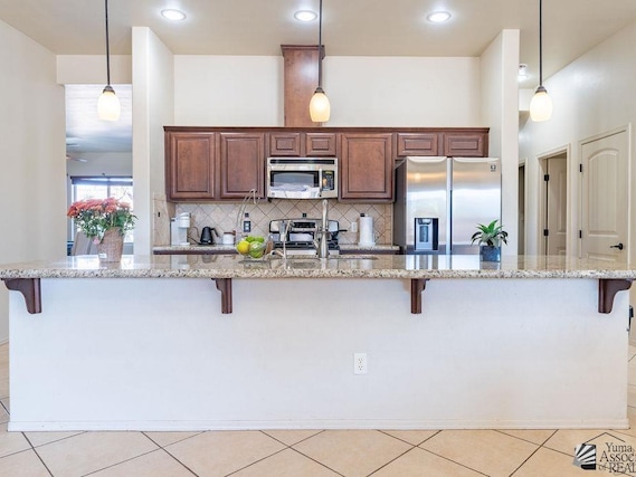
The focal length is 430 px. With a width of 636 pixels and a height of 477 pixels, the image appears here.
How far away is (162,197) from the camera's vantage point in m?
4.29

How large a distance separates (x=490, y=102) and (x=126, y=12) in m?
3.45

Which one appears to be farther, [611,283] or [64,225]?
[64,225]

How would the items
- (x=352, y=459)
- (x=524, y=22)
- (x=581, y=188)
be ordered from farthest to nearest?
(x=581, y=188) > (x=524, y=22) > (x=352, y=459)

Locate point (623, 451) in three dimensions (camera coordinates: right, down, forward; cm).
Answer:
(143, 100, 202)

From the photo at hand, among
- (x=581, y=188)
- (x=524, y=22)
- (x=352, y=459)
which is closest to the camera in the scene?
(x=352, y=459)

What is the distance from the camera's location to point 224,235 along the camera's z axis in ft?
14.4

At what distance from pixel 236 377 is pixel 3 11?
3701mm

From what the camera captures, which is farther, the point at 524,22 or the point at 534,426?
the point at 524,22

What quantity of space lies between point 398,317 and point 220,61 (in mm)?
3639

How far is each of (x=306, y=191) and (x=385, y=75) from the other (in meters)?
1.60

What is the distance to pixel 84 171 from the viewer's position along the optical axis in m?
10.2

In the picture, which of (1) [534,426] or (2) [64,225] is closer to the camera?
(1) [534,426]

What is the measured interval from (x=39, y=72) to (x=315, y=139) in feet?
9.34

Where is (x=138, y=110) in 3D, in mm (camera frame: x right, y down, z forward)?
(-1642, -1173, 3956)

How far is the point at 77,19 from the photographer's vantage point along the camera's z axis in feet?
12.4

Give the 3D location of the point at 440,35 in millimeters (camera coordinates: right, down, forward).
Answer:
(1167, -1932, 4098)

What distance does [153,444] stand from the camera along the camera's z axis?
2.12m

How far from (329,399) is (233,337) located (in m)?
0.60

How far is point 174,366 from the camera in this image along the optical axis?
227 cm

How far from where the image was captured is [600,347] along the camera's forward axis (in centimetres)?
224

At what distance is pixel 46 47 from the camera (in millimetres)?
4389

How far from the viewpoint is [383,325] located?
88.7 inches
